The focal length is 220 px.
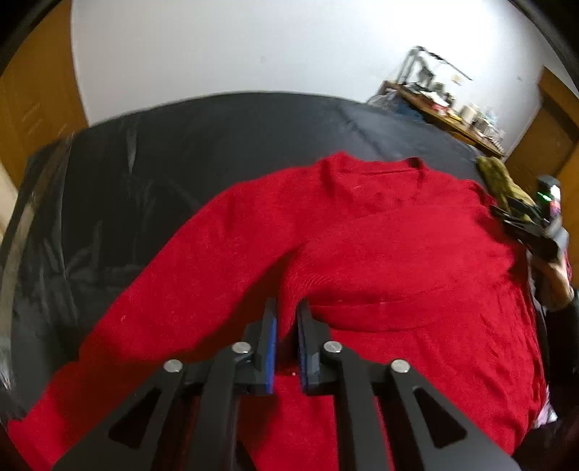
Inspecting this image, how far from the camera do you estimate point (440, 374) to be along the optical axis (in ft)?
0.413

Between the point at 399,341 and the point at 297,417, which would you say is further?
the point at 399,341

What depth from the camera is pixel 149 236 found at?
0.556 feet

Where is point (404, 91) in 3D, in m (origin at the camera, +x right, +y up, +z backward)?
(0.880, 1.136, -1.177)

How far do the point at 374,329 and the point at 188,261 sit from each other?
143 millimetres

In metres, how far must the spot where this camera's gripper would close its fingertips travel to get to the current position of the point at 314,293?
0.019

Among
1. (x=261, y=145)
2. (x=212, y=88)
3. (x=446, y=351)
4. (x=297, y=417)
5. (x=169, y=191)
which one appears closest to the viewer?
(x=297, y=417)

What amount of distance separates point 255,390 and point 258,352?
1.5 cm

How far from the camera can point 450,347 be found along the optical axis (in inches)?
5.47

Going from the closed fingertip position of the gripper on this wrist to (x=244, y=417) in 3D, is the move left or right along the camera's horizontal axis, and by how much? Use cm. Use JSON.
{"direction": "left", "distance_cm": 2.4}

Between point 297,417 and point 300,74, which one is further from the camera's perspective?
point 300,74

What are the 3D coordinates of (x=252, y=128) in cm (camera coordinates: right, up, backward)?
(-4.6, 15.9, -27.3)

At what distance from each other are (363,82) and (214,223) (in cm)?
174.8

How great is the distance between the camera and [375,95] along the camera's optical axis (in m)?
1.370

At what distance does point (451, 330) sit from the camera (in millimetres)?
148

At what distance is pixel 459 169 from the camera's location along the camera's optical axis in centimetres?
35.5

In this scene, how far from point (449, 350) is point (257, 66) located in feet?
5.115

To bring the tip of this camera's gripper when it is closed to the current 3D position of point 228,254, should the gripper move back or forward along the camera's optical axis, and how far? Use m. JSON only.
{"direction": "forward", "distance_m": 0.030}

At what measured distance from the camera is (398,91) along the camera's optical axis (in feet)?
3.893

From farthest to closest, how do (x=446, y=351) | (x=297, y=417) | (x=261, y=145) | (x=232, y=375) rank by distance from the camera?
1. (x=261, y=145)
2. (x=446, y=351)
3. (x=297, y=417)
4. (x=232, y=375)

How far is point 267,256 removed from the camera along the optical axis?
0.163 meters

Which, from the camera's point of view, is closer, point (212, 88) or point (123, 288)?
point (123, 288)

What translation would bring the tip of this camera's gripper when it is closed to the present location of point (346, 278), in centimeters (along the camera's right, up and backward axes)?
(4.0, 1.3, -1.2)

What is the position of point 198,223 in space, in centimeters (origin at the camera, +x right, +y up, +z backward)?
(-7.1, 1.8, -17.1)

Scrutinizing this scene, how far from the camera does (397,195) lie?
0.758 ft

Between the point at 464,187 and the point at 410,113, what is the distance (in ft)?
4.575

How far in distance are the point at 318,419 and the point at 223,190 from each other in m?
0.209
